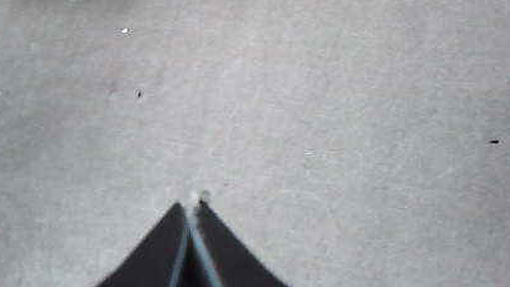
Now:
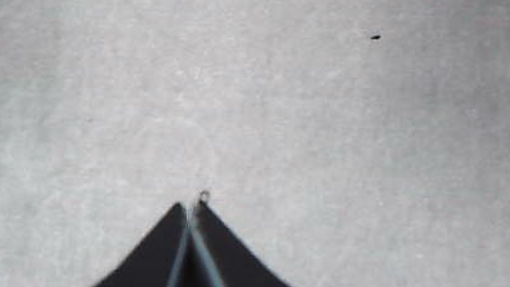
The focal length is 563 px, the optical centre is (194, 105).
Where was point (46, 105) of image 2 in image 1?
[190, 168]
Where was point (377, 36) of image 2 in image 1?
[496, 141]
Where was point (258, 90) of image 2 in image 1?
[380, 176]
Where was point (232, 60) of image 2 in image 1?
[357, 147]
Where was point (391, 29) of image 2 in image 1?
[509, 136]
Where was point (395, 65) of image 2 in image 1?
out of view
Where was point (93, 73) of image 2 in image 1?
[233, 145]
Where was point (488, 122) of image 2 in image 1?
out of view
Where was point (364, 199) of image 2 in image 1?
out of view
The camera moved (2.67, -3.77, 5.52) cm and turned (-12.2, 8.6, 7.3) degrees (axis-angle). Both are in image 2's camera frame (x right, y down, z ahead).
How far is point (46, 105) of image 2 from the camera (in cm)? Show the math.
Same point in image 1: (190, 168)
Lens distortion: small
With the camera's turn undone = (190, 168) rotated by (12.2, -8.6, -7.3) degrees = (105, 53)
Disparity in x = 105 − 46 = 59 px
Pixels from centre = 105 − 194 = -89 px
Depth = (focal length × move right − pixels from centre × move ahead) ÷ disparity = (563 × 2.67 − (-89) × 5.52) ÷ 59 = (1503.21 − (-491.28)) ÷ 59 = 1994.49 ÷ 59 = 33.8 cm
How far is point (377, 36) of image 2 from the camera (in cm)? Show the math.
Same point in image 1: (496, 141)
Lens distortion: small
With the camera's turn undone = (496, 141) rotated by (12.2, -8.6, -7.3) degrees = (393, -10)
Disparity in y = -10 − 36 = -46 px
Pixels from centre = -10 − 105 = -115 px
Depth = (focal length × move down − pixels from centre × move ahead) ÷ disparity = (563 × (-3.77) − (-115) × 5.52) ÷ (-46) = (-2122.51 − (-634.8)) ÷ (-46) = -1487.71 ÷ (-46) = 32.3 cm
